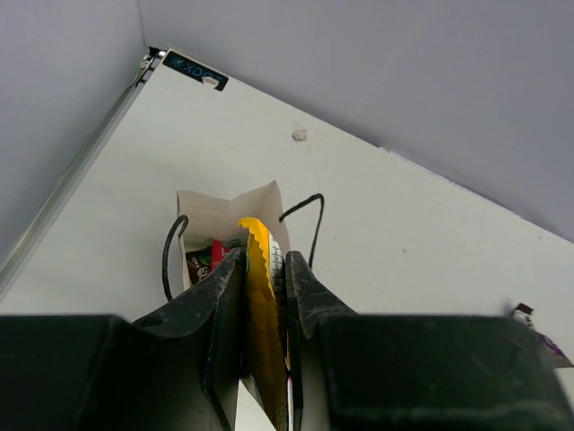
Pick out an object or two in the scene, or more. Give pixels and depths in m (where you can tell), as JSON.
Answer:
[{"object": "bag", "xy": [224, 209]}, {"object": "yellow snack packet", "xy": [261, 297], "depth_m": 0.107}, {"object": "red packet", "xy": [217, 252]}]

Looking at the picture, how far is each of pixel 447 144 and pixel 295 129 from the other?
259mm

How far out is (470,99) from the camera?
50.1 cm

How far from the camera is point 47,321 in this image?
0.034 m

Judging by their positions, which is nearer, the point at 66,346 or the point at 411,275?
the point at 66,346

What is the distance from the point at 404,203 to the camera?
0.624 meters

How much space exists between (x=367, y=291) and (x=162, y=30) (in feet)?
1.794

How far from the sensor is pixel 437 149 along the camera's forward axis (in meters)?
0.615

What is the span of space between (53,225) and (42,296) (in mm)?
96

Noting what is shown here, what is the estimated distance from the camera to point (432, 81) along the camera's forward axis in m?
0.497

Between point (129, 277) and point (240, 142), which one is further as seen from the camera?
point (240, 142)

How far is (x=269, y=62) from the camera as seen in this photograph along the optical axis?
1.876ft

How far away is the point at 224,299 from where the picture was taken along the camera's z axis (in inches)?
3.62

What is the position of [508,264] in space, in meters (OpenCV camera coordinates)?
(0.418, 0.083, 0.638)

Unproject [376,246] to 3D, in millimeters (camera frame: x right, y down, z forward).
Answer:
(160, 46, 586)

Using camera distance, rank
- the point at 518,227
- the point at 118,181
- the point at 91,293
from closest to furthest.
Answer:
the point at 91,293
the point at 118,181
the point at 518,227

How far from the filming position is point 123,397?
0.101ft

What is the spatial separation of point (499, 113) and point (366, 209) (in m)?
0.239
